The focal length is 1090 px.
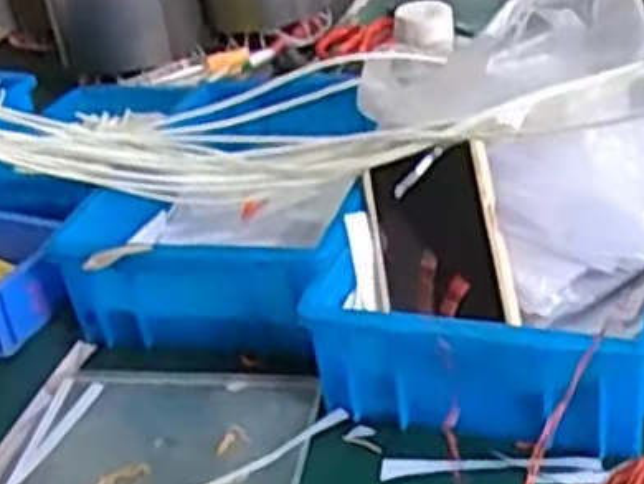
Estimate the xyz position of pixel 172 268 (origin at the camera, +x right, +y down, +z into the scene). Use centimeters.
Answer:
(-9.4, 1.7, 68.5)

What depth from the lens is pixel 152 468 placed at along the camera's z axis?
0.635 m

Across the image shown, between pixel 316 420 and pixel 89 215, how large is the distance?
0.230m

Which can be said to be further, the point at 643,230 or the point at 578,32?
the point at 578,32

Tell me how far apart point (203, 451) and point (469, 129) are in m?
0.249

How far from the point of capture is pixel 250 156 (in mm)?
766

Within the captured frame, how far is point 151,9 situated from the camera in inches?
43.86

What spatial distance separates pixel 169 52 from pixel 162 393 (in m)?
0.539

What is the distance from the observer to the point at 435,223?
69.8cm

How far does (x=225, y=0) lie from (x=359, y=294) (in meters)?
0.609

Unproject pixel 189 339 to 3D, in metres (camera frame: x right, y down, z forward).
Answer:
(-0.089, 0.065, 0.727)

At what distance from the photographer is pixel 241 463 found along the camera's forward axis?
634 millimetres

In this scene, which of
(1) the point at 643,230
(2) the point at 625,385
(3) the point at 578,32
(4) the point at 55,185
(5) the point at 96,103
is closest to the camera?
(2) the point at 625,385

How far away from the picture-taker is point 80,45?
3.768 feet

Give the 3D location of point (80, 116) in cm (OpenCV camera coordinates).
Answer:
(-22.9, -11.9, 103.2)

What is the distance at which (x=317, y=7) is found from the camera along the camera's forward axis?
4.132 feet

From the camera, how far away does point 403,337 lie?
0.610 meters

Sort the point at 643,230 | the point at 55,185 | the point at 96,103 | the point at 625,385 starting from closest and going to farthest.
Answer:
the point at 625,385 → the point at 643,230 → the point at 55,185 → the point at 96,103

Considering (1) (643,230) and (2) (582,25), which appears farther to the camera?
(2) (582,25)

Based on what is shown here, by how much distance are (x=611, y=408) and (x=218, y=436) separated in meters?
0.231

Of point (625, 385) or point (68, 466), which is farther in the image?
point (68, 466)

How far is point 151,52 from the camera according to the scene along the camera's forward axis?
3.713 feet

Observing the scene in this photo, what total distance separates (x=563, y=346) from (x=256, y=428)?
19.2 cm
